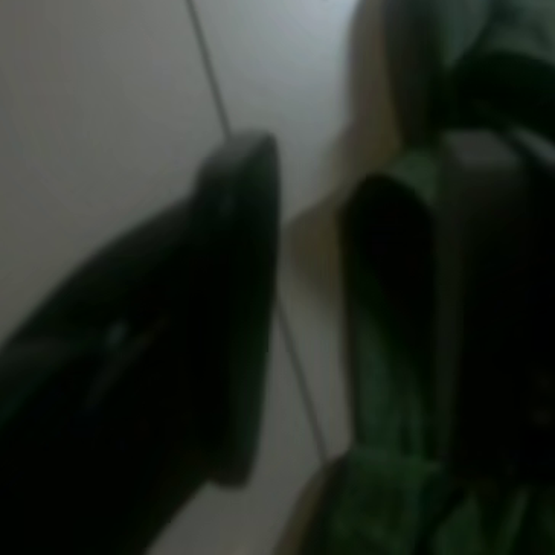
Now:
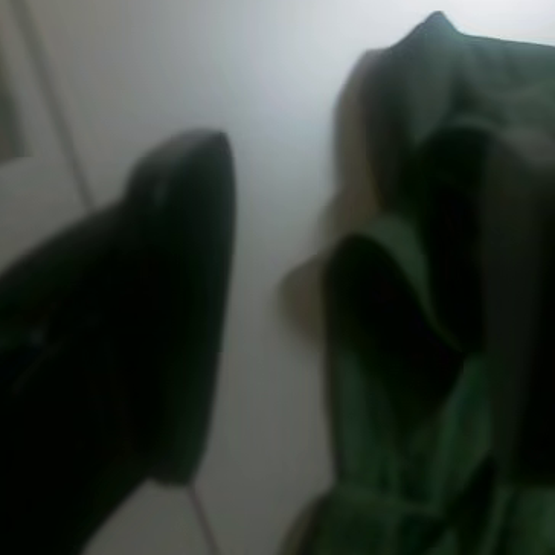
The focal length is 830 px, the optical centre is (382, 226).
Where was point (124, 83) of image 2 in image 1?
out of view
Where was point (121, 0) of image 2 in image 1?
out of view
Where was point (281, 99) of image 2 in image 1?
out of view
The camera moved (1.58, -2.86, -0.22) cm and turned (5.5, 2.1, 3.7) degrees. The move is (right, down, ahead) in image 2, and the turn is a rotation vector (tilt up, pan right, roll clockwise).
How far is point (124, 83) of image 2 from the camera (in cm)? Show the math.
In image 1: out of view, so can't triangulate
Depth by eye ≈ 22.5 cm
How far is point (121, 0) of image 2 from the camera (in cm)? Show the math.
In image 1: out of view, so can't triangulate
Depth by eye ≈ 22.8 cm
